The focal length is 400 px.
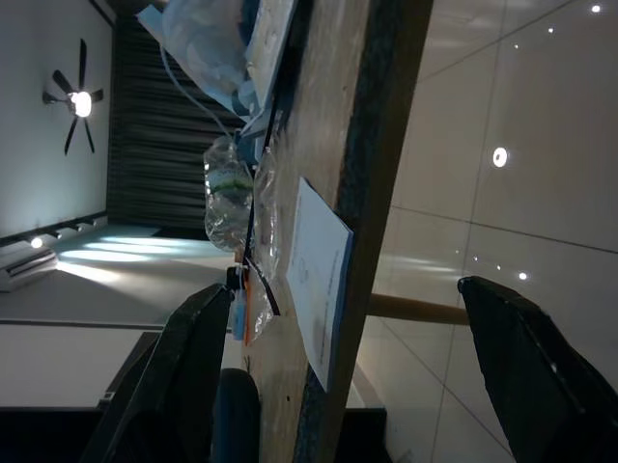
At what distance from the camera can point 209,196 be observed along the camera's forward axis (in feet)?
1.721

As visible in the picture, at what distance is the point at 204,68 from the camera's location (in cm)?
39.8

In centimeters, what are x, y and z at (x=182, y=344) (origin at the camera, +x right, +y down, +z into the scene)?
(-2.5, 2.1, 7.5)

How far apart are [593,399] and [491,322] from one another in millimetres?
28

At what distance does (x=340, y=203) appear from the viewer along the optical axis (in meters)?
0.147

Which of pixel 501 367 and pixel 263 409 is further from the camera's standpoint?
pixel 263 409

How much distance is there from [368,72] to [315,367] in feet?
0.375

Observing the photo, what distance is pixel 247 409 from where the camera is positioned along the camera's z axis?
0.328 meters

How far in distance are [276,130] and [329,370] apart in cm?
25.2

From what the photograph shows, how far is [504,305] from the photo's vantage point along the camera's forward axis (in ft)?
0.288

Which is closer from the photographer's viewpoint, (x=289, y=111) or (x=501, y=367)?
(x=501, y=367)

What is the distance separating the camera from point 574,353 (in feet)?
0.241

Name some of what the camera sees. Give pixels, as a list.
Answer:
- card [319, 280]

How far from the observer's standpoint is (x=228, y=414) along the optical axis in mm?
321

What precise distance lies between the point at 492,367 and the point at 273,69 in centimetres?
23.4

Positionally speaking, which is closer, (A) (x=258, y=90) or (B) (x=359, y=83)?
(B) (x=359, y=83)

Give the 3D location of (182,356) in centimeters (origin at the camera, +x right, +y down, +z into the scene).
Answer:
(-2.4, 2.3, 7.3)

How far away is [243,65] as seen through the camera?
0.397 m
